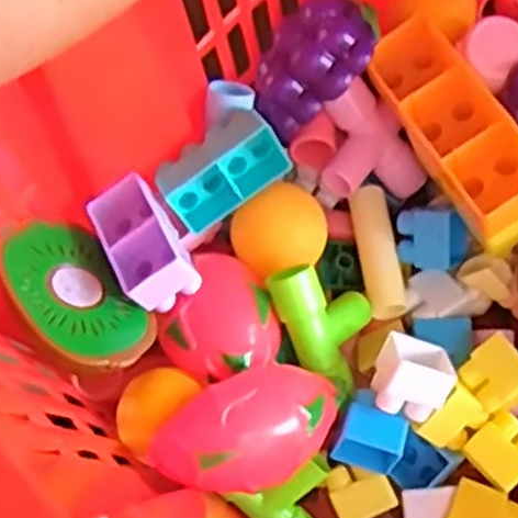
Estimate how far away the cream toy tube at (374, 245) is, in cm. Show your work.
Edge pixels: (364, 186), (392, 321)
Actual size: about 5.7 cm
Size in the image = sqrt((392 - 364)^2 + (321 - 186)^2) = 138 px
Focal length: about 860 px
Distance = focal length * actual size / size in the image = 860 * 5.7 / 138 = 35.5 cm
